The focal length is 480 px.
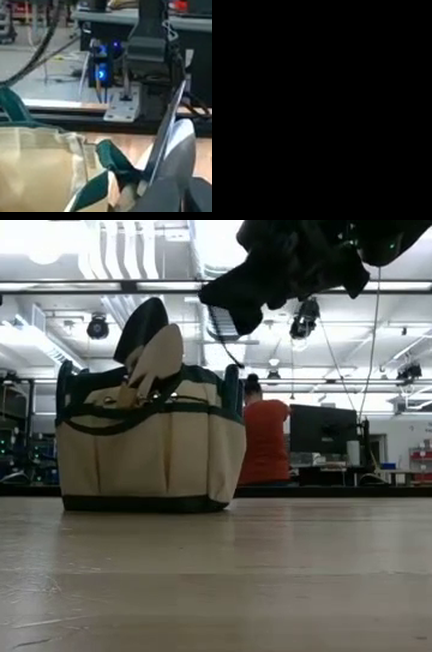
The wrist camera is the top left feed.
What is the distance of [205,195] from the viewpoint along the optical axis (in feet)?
0.30

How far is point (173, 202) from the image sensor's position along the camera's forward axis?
8.9cm

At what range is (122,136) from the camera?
59.2 centimetres

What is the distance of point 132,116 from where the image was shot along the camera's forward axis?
0.64m

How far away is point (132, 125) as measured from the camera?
0.62 m

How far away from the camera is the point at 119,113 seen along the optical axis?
0.65 meters
